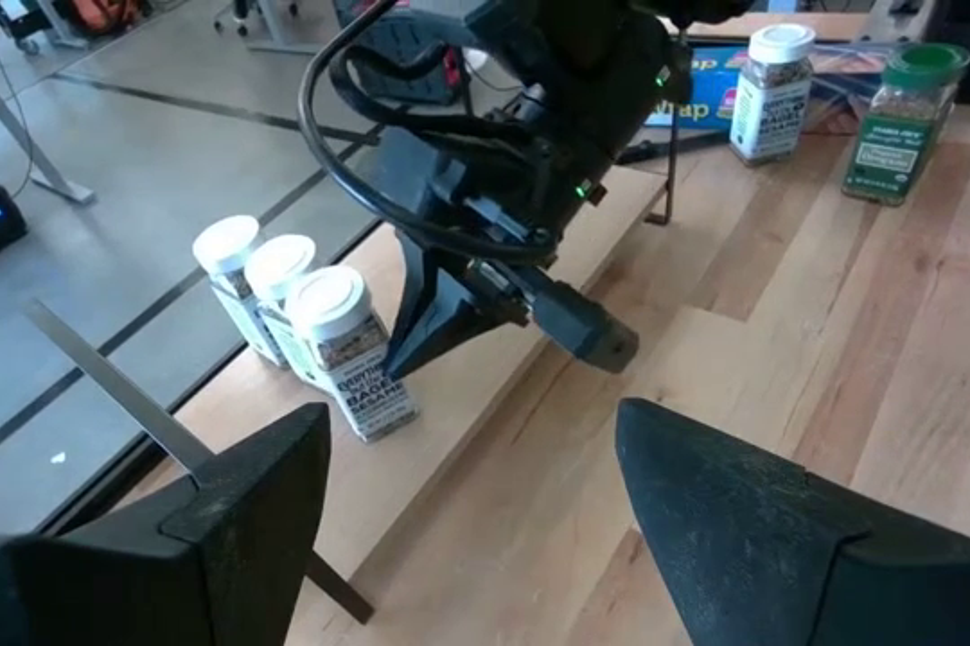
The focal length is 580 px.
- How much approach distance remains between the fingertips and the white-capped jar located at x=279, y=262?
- 233 mm.
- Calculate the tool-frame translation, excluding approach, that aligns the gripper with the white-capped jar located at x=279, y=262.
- In the tool frame, pointing the fingers straight at the white-capped jar located at x=279, y=262 calls for a shift of 89 mm left and 24 mm down.
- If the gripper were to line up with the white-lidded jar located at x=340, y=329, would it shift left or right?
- Left, as far as I can tell.
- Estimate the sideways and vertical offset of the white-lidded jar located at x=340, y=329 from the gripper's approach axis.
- Move the gripper 48 mm left and 47 mm down.
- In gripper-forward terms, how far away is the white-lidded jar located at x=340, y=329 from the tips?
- The white-lidded jar located at x=340, y=329: 183 mm.
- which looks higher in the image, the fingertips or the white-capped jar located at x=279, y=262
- The white-capped jar located at x=279, y=262 is higher in the image.
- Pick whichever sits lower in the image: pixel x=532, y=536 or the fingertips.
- Pixel x=532, y=536 is lower in the image.
